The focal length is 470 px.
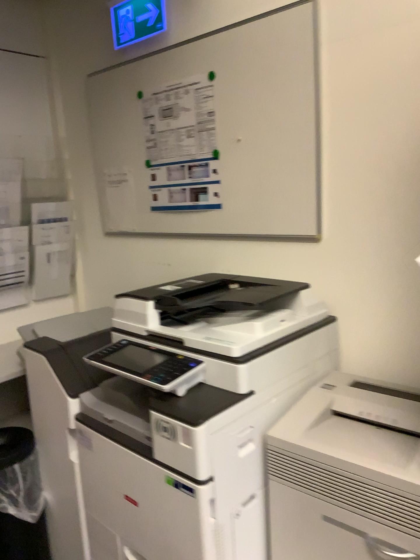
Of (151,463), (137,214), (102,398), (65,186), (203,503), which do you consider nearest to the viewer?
(203,503)

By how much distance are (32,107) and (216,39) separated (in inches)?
43.9

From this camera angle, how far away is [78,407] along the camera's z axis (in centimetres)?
152

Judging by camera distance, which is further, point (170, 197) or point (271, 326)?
point (170, 197)

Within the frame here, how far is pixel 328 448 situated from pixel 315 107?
3.36 ft

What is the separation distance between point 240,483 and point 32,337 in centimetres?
105

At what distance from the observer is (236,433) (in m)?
1.15

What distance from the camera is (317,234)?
1.58 meters

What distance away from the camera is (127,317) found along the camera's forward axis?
1499 millimetres

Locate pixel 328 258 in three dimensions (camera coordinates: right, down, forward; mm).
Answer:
(400, -53, 1570)

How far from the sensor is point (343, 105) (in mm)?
1446

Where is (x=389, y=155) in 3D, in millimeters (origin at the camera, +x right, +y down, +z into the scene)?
(532, -350, 1380)

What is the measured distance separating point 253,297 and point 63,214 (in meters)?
1.37

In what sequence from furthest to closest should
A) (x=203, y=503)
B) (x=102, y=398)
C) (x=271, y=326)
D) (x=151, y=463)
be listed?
(x=102, y=398) → (x=271, y=326) → (x=151, y=463) → (x=203, y=503)

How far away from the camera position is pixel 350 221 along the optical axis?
1.50m

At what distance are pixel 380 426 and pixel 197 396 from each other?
1.64ft

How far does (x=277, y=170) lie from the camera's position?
64.0 inches

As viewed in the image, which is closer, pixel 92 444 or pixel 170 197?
pixel 92 444

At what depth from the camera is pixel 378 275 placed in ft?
4.81

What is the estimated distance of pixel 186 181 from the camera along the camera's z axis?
1.91m

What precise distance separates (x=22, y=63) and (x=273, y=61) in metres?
1.38

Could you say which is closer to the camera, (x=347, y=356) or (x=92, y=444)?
(x=92, y=444)

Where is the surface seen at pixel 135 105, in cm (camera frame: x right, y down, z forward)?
(-32, -73, 202)
